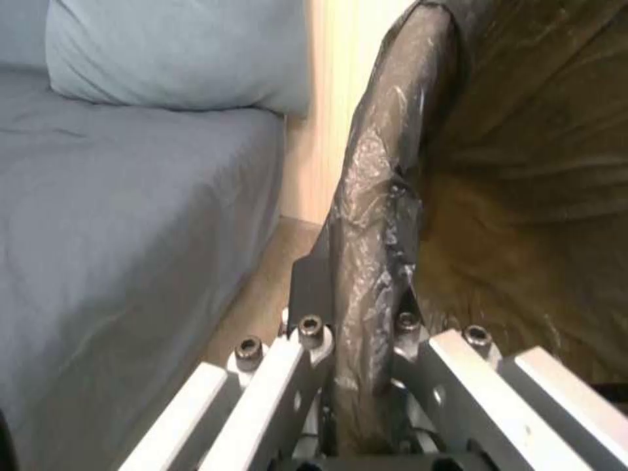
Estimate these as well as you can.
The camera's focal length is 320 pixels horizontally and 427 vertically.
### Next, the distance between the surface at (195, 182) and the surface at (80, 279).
I get 203 millimetres.

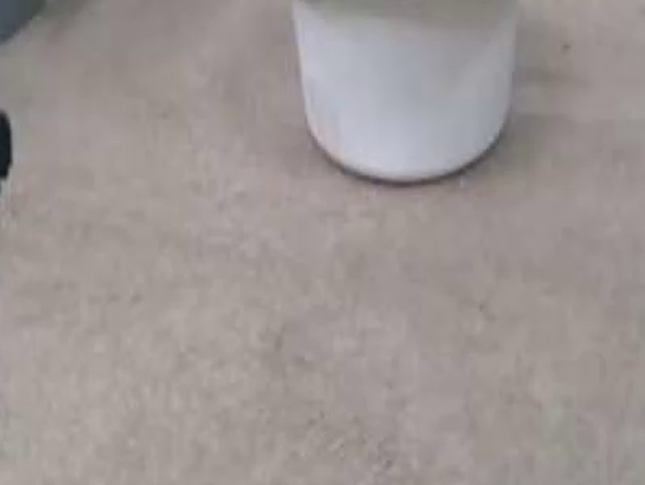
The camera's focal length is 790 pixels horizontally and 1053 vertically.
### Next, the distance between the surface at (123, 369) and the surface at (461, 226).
I get 290 millimetres.

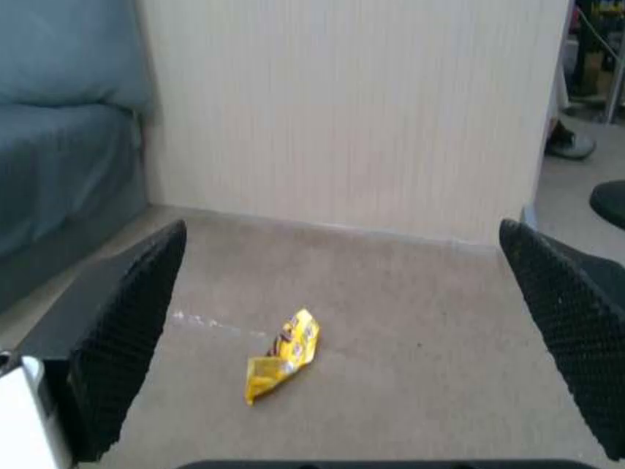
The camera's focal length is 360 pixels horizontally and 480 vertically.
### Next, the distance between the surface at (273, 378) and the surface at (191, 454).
I get 159 millimetres.

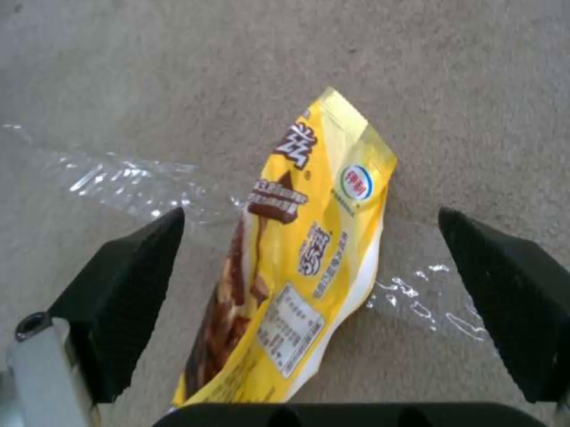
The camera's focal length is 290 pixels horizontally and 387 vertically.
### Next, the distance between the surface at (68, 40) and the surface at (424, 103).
I get 353 millimetres.

